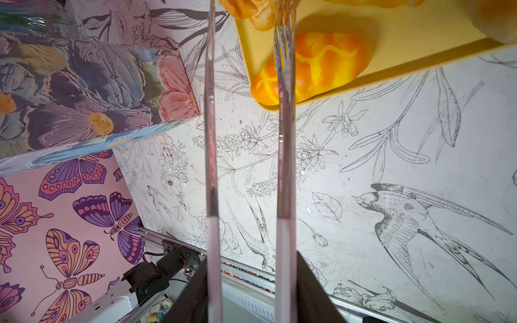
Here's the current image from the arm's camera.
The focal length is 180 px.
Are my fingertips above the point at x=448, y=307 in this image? yes
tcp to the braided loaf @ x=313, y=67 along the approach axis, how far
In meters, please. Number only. 0.131
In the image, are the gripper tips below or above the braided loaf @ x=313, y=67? below
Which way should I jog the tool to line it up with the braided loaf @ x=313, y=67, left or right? right
